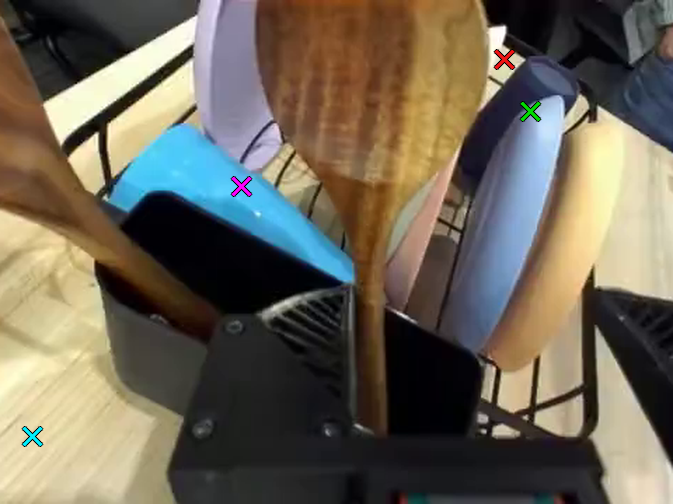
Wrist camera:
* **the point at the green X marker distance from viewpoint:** 29.3cm
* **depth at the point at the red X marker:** 68.7cm
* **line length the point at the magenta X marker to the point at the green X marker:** 17.1cm
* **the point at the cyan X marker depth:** 25.9cm
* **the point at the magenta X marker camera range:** 27.3cm
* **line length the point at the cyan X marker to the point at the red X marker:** 67.2cm
